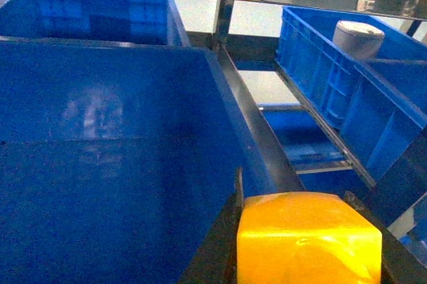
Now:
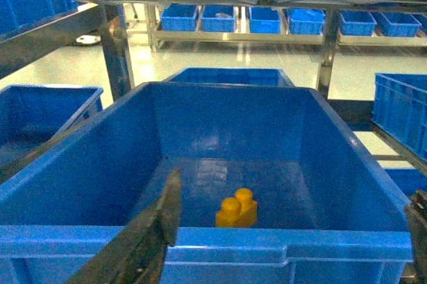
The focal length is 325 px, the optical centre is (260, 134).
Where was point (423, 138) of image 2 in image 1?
[328, 99]
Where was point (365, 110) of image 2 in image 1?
[269, 47]
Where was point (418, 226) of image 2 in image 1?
on the gripper
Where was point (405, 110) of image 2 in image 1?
[312, 61]
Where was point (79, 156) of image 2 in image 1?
out of view
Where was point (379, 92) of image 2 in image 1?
[285, 30]
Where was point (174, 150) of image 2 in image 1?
[15, 132]
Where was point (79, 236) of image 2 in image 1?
out of view
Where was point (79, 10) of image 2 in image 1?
out of view
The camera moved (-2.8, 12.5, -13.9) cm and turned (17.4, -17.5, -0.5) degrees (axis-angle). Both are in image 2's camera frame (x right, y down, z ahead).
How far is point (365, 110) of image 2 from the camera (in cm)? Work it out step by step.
Match in image 1: (269, 47)
Lens distortion: small
With the camera's turn undone = (269, 47) rotated by (-17.4, 17.5, 0.5) degrees = (371, 147)
Disparity in y = 147 - 110 = 37 px
Pixels from centre = 147 - 134 = 13 px
Depth = (focal length * move down - pixels from centre * move ahead) / disparity = (325 * 12.5 - 13 * (-13.9)) / 37 = (4062.5 - (-180.7)) / 37 = 4243.2 / 37 = 114.7 cm
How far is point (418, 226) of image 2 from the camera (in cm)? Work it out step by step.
Match in image 1: it moves with the camera, so can't triangulate
Estimated depth ~ 9.5 cm
